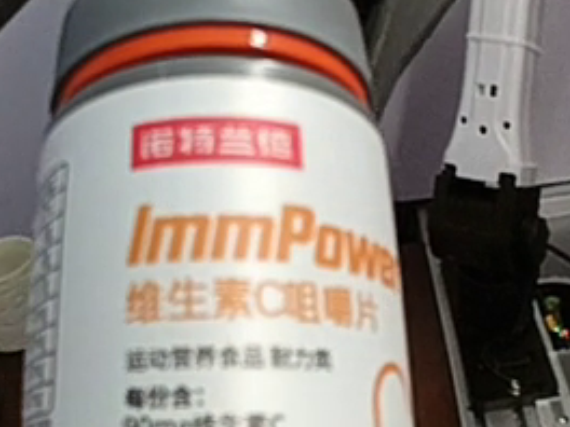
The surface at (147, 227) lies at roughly 3 in from the camera.
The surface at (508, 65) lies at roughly 20 in from the camera.
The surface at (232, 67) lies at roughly 3 in from the camera.
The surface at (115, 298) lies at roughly 3 in from the camera.
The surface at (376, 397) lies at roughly 3 in from the camera.
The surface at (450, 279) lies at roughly 27 in from the camera.
